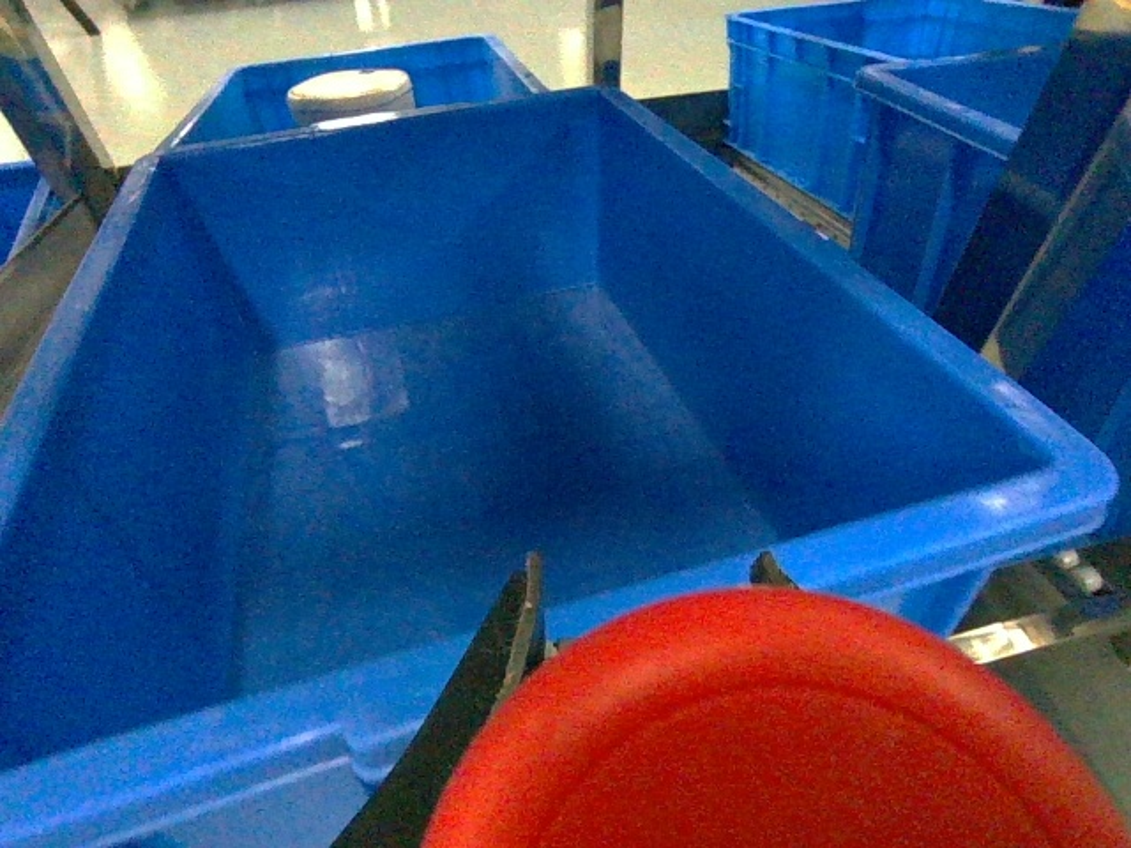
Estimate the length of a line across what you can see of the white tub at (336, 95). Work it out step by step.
True size ≈ 14.1 cm
Opposite edges: (289, 102), (413, 85)
Size in pixels = √((413 − 289)² + (102 − 85)²) = 125 px
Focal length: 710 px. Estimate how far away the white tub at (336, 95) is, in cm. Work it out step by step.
Distance from the camera = focal length × true size ÷ size in pixels = 710 × 14.1 ÷ 125 = 80.1 cm
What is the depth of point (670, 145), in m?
0.442
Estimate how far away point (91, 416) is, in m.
0.295
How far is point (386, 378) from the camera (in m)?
0.559
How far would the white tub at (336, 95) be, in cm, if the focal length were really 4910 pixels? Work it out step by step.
Distance from the camera = focal length × true size ÷ size in pixels = 4910 × 14.1 ÷ 125 = 553.8 cm
